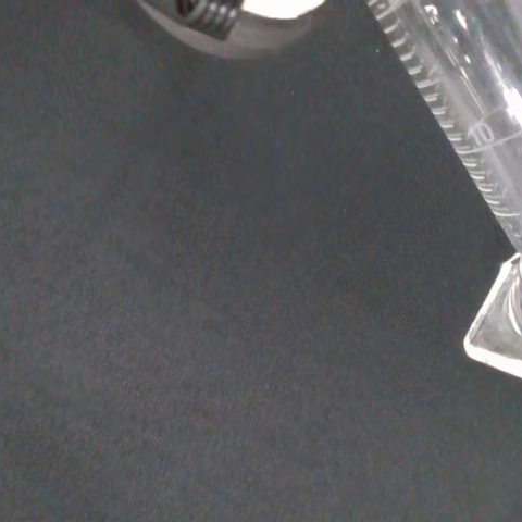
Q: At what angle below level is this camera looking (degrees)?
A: 88
